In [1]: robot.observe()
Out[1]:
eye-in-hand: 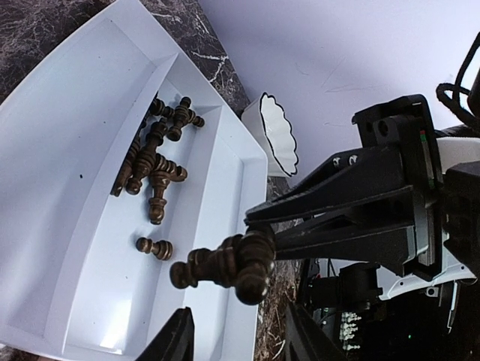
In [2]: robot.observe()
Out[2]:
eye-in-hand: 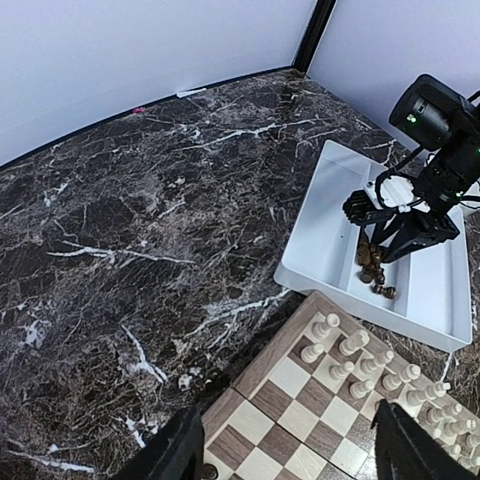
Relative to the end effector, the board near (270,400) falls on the left.
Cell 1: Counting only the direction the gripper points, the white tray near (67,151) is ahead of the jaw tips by 8.2 centimeters.
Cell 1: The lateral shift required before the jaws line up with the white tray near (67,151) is 11.5 centimeters left.
